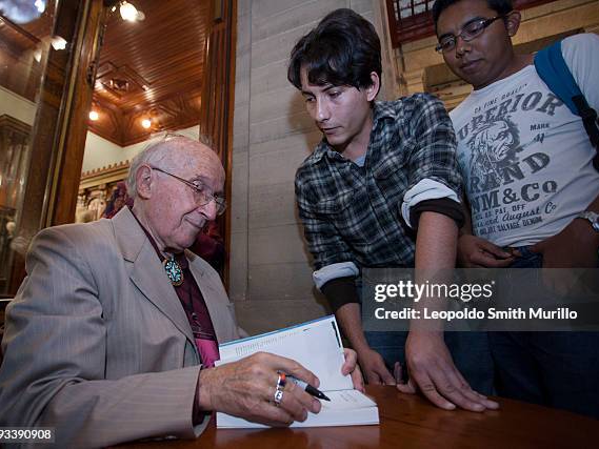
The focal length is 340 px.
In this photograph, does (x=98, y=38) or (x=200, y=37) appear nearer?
(x=98, y=38)

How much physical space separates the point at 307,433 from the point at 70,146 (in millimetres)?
3189

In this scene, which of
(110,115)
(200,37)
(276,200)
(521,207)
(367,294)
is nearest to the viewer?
(521,207)

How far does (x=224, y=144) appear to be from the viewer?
2479 mm

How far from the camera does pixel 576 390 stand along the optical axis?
2.84 feet

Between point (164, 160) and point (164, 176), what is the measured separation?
0.22 feet

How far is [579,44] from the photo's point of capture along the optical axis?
1.05 meters

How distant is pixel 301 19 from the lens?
236 cm

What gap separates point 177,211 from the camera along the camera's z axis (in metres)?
1.29

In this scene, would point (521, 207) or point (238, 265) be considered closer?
point (521, 207)

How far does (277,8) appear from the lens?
8.13 feet

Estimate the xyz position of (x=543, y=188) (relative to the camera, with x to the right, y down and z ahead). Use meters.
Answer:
(0.76, -0.11, 1.05)

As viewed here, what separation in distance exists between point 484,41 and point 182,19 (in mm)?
4820

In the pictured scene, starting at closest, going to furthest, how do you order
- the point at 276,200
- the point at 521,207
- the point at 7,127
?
the point at 521,207, the point at 276,200, the point at 7,127

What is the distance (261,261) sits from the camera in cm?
222

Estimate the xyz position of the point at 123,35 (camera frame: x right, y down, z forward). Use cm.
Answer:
(-266, -287, 515)

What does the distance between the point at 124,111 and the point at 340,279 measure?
7.98 meters

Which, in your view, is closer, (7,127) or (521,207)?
(521,207)

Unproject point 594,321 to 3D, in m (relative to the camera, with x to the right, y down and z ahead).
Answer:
(0.78, 0.26, 0.88)

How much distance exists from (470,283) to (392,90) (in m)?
1.37

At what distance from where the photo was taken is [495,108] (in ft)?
4.00

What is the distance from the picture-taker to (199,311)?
1308 mm

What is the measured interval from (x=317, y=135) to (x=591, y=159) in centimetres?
144
